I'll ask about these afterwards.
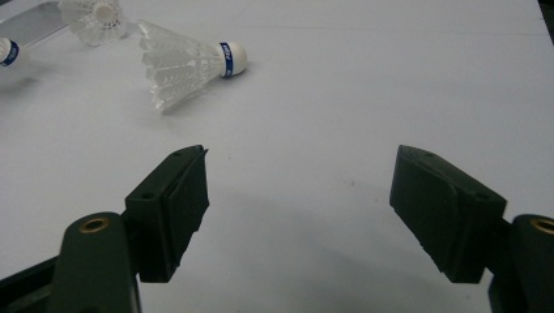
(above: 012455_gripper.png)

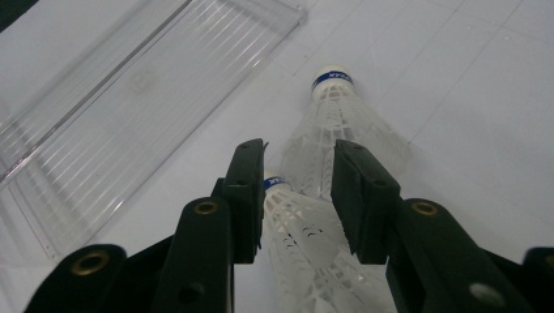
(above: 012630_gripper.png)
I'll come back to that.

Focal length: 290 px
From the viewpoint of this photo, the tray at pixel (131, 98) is 0.226 m away.
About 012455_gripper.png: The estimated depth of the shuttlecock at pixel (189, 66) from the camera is 0.199 m.
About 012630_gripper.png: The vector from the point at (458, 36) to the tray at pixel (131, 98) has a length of 0.242 m.
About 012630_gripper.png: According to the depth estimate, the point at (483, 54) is 0.178 m from the camera.
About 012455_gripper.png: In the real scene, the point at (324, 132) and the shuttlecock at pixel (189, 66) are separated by 0.105 m, point to point.
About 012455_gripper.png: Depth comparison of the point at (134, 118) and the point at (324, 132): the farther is the point at (134, 118).
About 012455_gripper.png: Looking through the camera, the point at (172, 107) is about 0.218 m away.
